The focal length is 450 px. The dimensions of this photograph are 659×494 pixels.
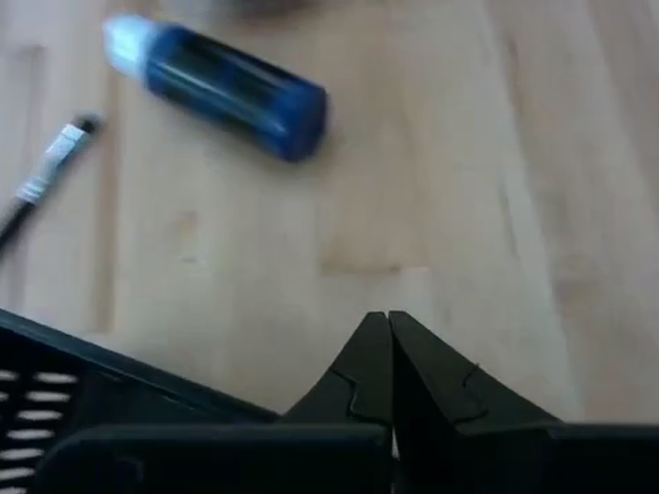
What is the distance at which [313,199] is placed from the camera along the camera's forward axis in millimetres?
191

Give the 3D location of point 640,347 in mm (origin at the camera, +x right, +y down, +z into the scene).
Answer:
(113, 37, 155)

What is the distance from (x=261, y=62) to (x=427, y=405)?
155mm

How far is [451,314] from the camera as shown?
16.9cm

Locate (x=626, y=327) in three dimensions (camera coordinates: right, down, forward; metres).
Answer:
(0.110, 0.030, 0.158)

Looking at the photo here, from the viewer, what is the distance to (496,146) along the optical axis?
185 mm

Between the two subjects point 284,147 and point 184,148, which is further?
point 184,148

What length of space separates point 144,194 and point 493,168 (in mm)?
153

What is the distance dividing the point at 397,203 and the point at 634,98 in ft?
0.363

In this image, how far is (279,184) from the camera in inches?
7.68

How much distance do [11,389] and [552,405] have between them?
0.184 meters

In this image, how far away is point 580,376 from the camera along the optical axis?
0.156 m

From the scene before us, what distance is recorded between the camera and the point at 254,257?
18.7 centimetres

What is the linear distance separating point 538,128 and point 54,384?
0.213 m

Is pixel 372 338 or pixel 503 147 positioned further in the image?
pixel 503 147

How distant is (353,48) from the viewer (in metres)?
0.209

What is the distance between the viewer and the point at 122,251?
0.645ft

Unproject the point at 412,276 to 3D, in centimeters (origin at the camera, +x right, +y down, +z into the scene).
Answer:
(3.3, 1.2, 17.5)

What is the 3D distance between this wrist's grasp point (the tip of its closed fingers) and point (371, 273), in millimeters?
70

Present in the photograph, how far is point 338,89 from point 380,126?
0.028 metres

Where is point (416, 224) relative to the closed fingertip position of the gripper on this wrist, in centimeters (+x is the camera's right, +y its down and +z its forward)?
(2.1, -2.9, 7.2)

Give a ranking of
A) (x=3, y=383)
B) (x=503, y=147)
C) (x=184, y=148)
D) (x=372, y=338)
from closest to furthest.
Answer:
(x=372, y=338) < (x=3, y=383) < (x=503, y=147) < (x=184, y=148)

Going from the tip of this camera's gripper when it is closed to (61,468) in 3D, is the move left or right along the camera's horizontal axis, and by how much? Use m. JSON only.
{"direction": "left", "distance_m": 0.036}

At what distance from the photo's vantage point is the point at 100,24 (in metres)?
0.236

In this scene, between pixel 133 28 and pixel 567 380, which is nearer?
pixel 567 380

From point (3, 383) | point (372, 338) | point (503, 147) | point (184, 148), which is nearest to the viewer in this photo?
point (372, 338)

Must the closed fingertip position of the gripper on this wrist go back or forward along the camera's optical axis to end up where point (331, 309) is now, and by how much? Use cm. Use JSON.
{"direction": "forward", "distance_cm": 6.7}
